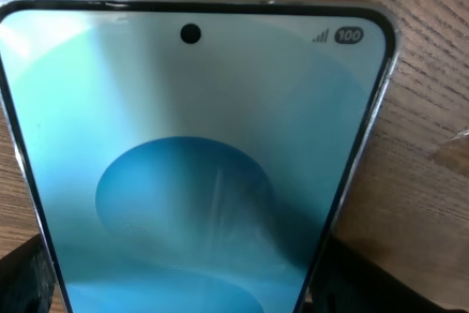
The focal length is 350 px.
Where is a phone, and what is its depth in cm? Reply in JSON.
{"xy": [191, 102], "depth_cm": 6.5}
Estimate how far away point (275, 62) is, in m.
0.061
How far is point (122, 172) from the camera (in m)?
0.073
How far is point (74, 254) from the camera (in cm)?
8.5
